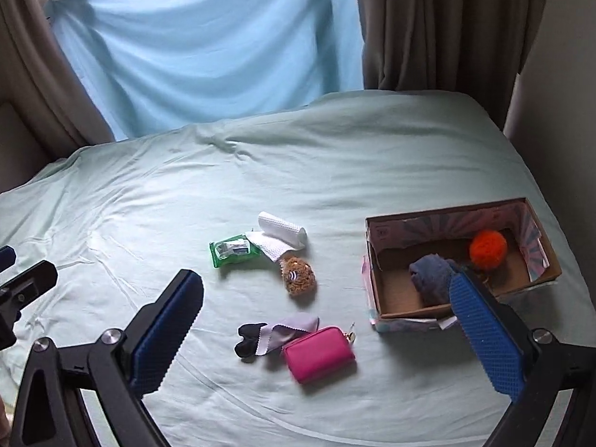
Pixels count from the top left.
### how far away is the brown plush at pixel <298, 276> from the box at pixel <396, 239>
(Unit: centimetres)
18.3 cm

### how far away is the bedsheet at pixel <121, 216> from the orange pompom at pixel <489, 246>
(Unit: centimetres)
88.9 cm

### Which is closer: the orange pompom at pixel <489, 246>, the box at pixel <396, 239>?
The orange pompom

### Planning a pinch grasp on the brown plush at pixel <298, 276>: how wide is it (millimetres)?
53 mm

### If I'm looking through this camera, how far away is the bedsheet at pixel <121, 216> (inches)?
26.7 in

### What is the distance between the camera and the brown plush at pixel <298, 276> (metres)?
0.488 m

